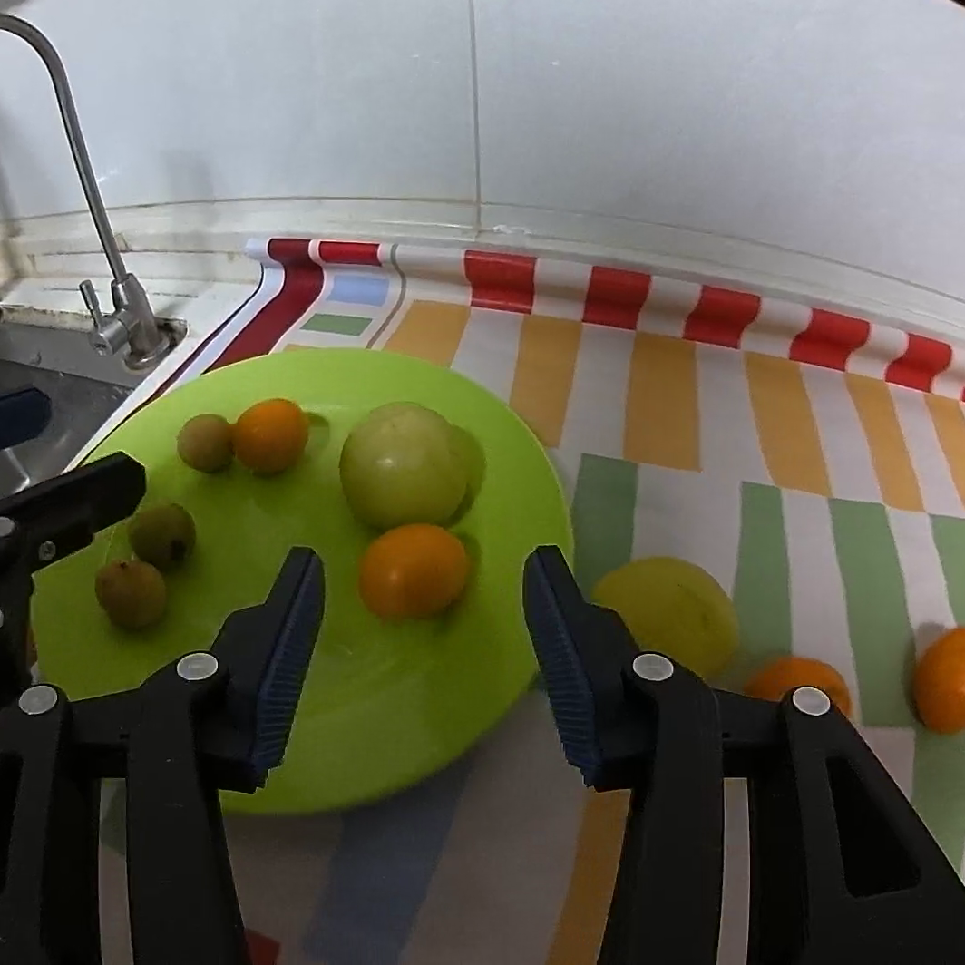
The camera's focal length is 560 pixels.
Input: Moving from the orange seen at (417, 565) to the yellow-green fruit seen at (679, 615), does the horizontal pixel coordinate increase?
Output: Yes
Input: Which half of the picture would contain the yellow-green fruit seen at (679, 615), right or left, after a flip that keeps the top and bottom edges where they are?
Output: Left
